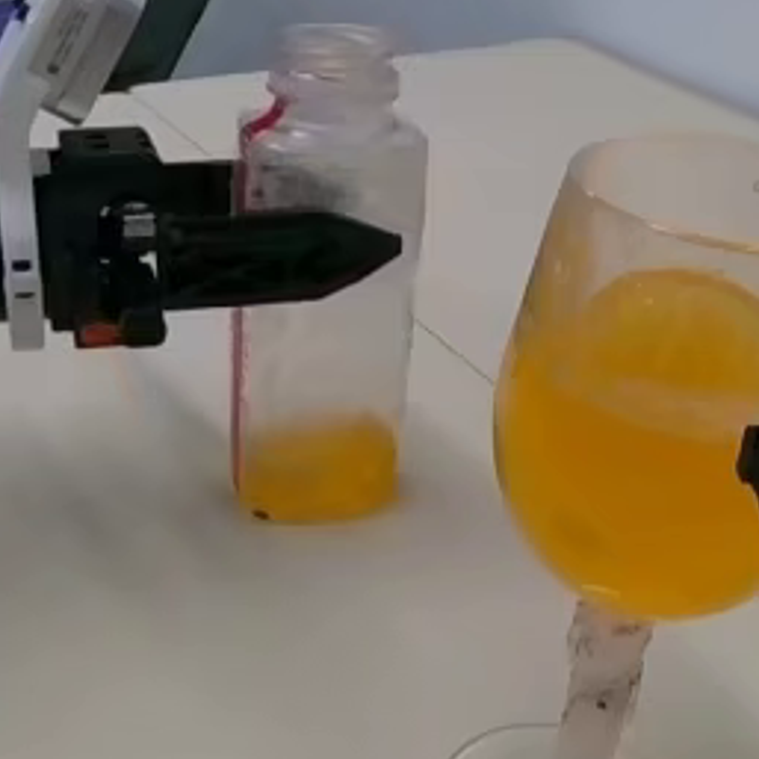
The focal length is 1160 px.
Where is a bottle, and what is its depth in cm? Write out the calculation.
Location: (326, 320)
Edges: (321, 521), (336, 25)
Size in the image = √((336 − 321)² + (521 − 25)²) = 496 px
Physical size ≈ 16.7 cm
Depth = focal length × physical size ÷ size in the image = 1160 × 16.7 ÷ 496 = 39.1 cm
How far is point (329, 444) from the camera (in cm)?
39.2
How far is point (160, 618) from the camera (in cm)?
36.6
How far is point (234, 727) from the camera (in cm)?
33.0
